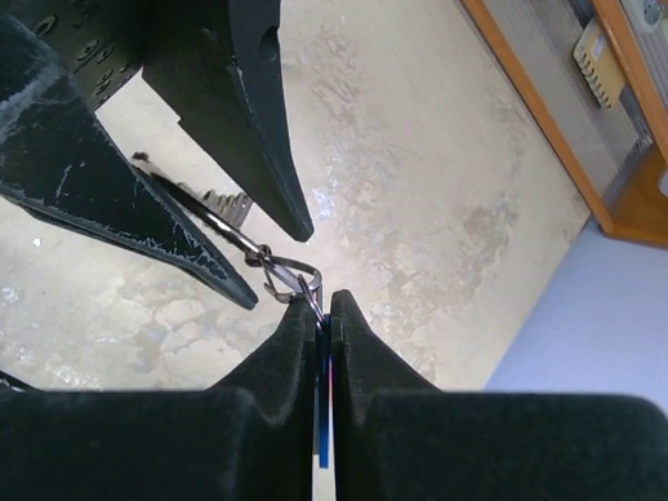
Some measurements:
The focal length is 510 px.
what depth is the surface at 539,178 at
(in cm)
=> 66.8
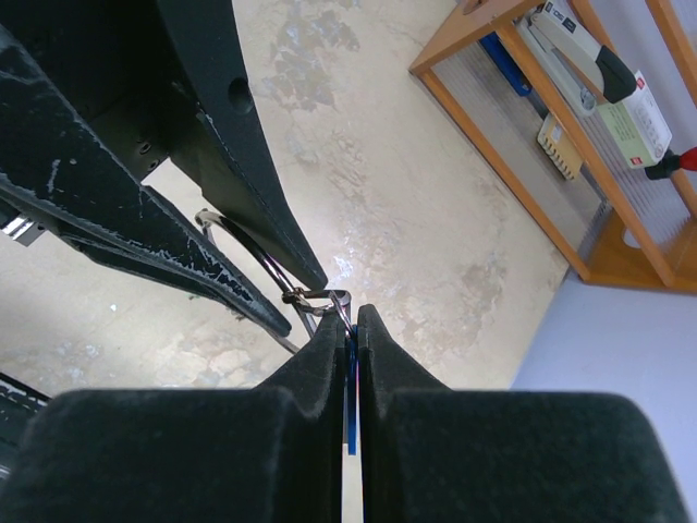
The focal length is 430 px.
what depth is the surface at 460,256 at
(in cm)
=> 63.0
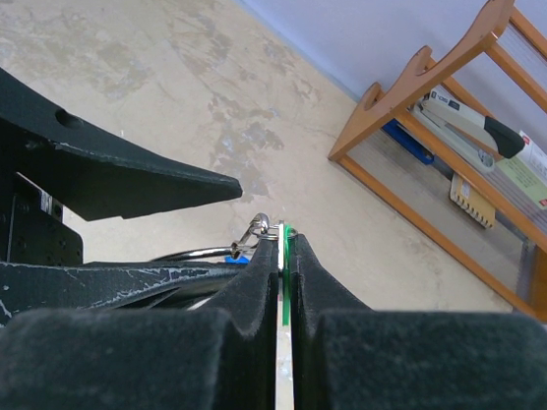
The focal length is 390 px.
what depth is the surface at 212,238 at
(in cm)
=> 49.5
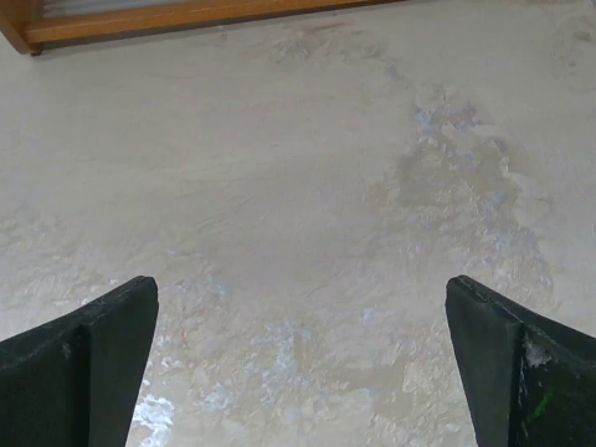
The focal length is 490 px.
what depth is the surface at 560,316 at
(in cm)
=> 27.4
